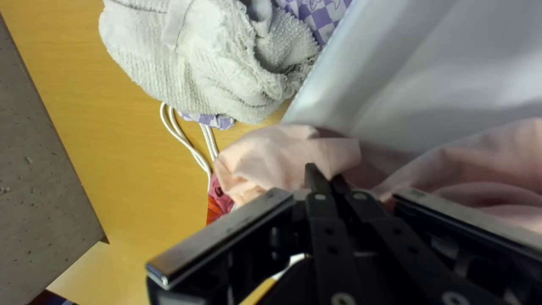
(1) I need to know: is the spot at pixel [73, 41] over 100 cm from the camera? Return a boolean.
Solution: false
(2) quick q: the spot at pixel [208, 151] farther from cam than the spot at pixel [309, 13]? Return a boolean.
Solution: true
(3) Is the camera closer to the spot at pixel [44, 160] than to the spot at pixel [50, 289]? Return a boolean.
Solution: true
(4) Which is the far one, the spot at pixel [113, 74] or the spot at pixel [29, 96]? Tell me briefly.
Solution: Probably the spot at pixel [29, 96].
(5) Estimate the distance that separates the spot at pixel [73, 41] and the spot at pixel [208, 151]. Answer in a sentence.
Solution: They're about 27.3 cm apart.
